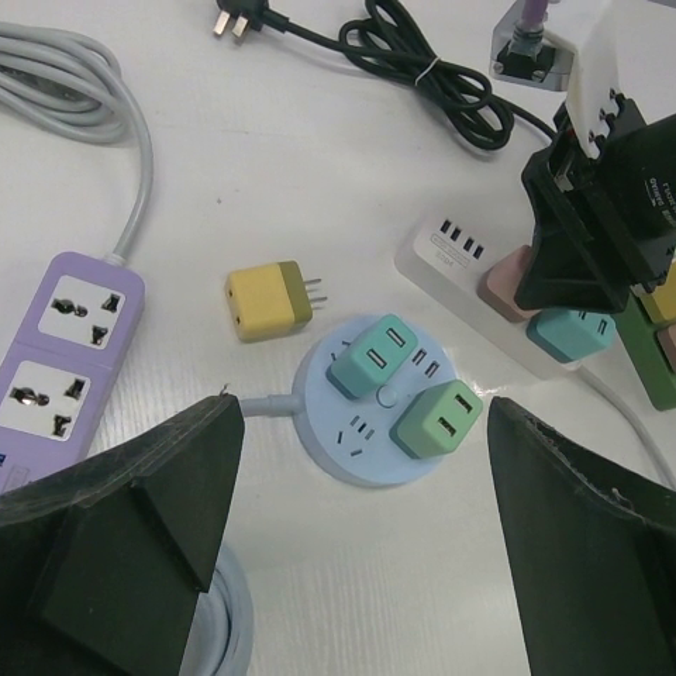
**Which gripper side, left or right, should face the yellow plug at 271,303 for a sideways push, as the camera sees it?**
left

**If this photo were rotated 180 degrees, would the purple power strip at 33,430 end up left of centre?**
no

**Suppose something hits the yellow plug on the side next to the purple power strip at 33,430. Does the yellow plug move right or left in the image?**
right

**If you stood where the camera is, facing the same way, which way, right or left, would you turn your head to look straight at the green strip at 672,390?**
right

